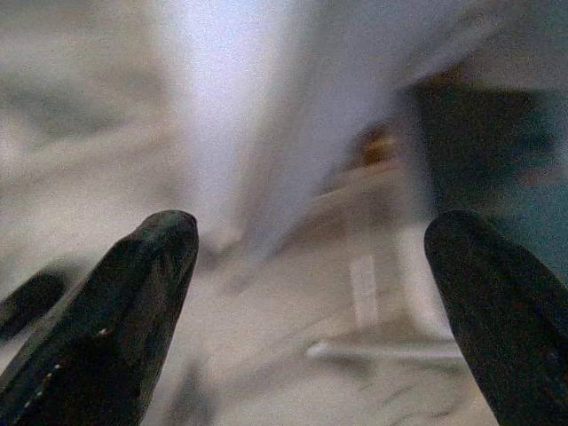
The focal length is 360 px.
Quick one: how much further out is pixel (193, 242) than pixel (518, 256)? Answer in a sentence.
Answer:
The gap is 27 mm.
Need depth of pixel (493, 248) from the camera. Tell me briefly.
Answer:
Close to 75 mm.
Figure out whether pixel (451, 226) or pixel (370, 233) is nearer the camera. Tell me briefly.
Answer:
pixel (451, 226)
